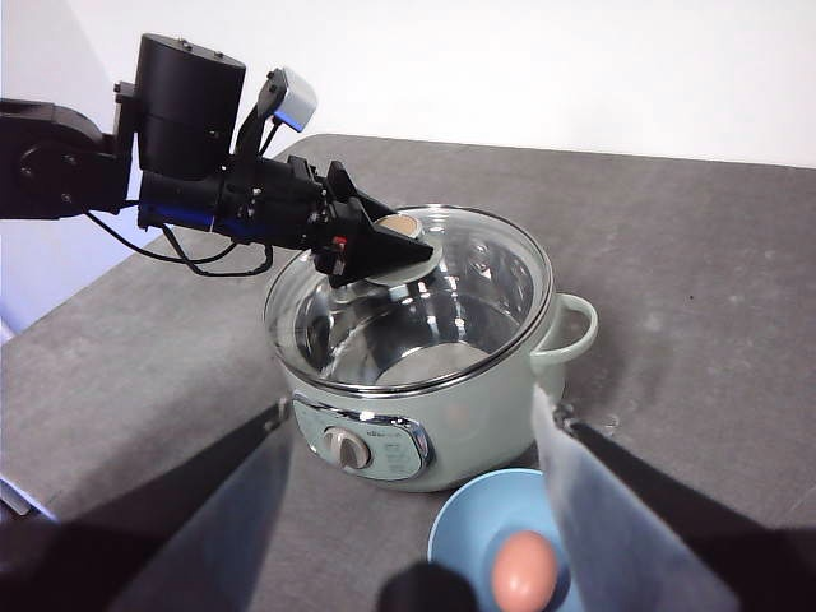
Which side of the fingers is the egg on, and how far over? 7.0 centimetres to the right.
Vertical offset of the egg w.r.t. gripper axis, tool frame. 22.6 centimetres down.
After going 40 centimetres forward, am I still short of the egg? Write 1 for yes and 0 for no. 0
